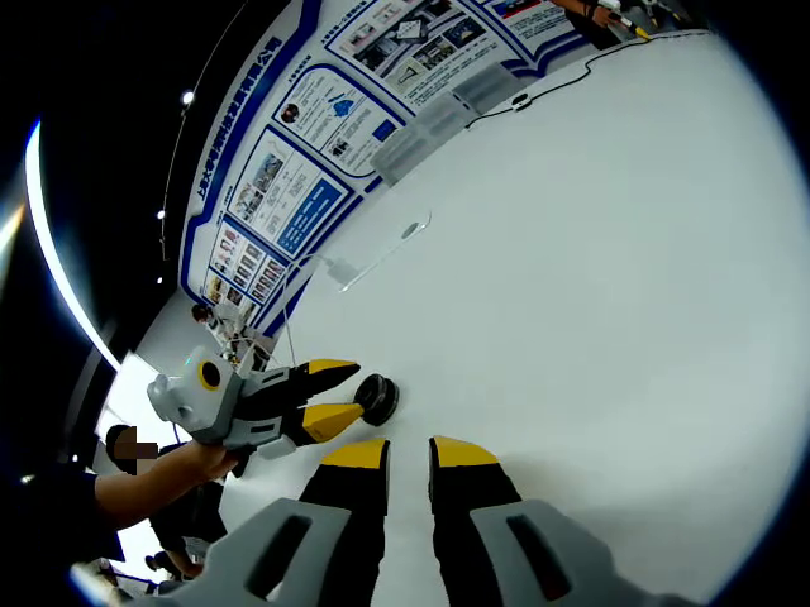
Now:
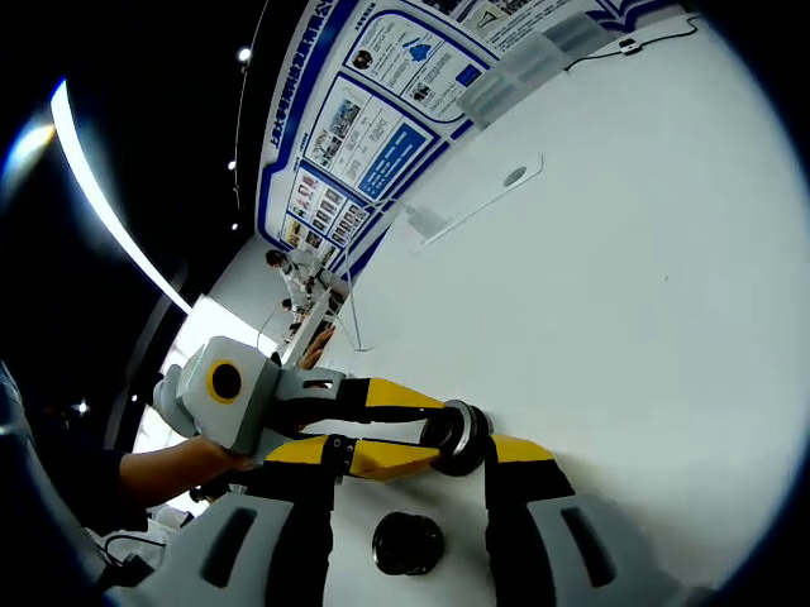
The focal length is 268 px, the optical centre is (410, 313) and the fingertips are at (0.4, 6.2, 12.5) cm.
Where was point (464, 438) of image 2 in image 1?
[379, 397]
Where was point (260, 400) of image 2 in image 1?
[231, 394]
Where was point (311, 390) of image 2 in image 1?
[269, 381]
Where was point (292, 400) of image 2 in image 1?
[255, 393]
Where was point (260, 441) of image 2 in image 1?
[232, 427]
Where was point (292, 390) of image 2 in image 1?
[254, 387]
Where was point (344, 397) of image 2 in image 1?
[293, 377]
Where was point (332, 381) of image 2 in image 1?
[282, 372]
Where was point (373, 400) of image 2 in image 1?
[313, 370]
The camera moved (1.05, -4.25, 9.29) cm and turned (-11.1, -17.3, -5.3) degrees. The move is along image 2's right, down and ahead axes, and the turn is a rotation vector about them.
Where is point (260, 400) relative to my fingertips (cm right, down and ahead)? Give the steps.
In image 1: (231, 394)
Lens distortion: large, but it mostly cancels out here
Without the rotation = (231, 394) rotated by (11.1, 17.3, 5.3) degrees = (331, 322)
Shift in y = 322 − 400 = -78 px
Pixels from centre = 322 − 313 = 9 px
Depth = (focal length × move down − pixels from centre × move ahead) ÷ shift = (268 × (-4.25) − 9 × 9.29) ÷ (-78) = (-1139 − 83.61) ÷ (-78) = -1222.61 ÷ (-78) = 15.7 cm
Right of the camera ≈ -10.4 cm
Down from the camera ≈ 5.9 cm
Offset = (right, down, depth) − fingertips = (-10.4, 5.9, 15.7) − (0.4, 6.2, 12.5) = (-10.8, -0.3, 3.2) cm
Would the fingertips close on that exact spot? no
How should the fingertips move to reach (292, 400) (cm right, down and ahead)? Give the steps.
In image 1: (255, 393)
Lens distortion: large, but it mostly cancels out here
Without the rotation = (255, 393) rotated by (11.1, 17.3, 5.3) degrees = (349, 324)
Shift in y = 324 − 400 = -76 px
Pixels from centre = 324 − 313 = 11 px
Depth = (focal length × move down − pixels from centre × move ahead) ÷ shift = (268 × (-4.25) − 11 × 9.29) ÷ (-76) = (-1139 − 102.19) ÷ (-76) = -1241.19 ÷ (-76) = 16.3 cm
Right of the camera ≈ -8.0 cm
Down from the camera ≈ 5.9 cm
Offset = (right, down, depth) − fingertips = (-8.0, 5.9, 16.3) − (0.4, 6.2, 12.5) = (-8.4, -0.3, 3.8) cm
Would the fingertips close on that exact spot? no
